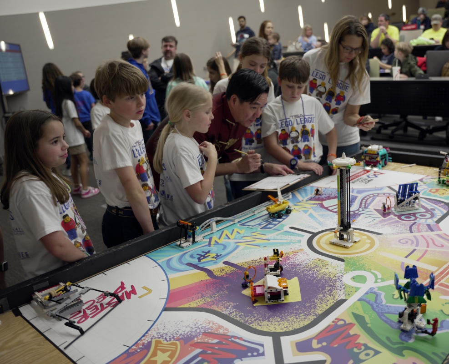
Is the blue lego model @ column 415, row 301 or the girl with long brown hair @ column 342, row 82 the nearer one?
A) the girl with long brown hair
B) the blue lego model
B
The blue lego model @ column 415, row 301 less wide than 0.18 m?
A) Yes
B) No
A
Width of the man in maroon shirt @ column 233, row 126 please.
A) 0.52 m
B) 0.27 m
A
